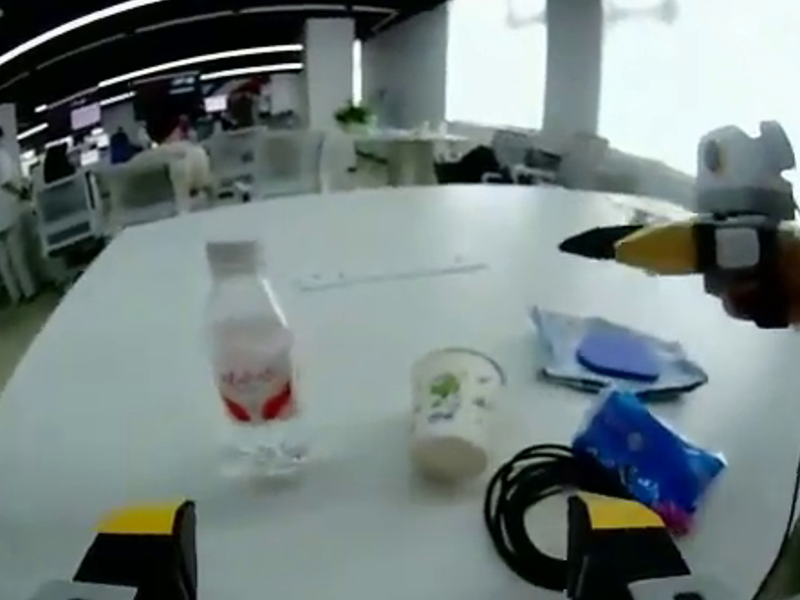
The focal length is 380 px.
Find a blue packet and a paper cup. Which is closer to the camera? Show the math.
Blue packet: pixel (667, 472), depth ~ 22.4 cm
Paper cup: pixel (459, 384), depth ~ 26.6 cm
Comparison: 22.4 < 26.6
Answer: blue packet
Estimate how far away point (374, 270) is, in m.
0.57
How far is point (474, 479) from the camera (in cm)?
26.7
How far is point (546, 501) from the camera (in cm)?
24.4
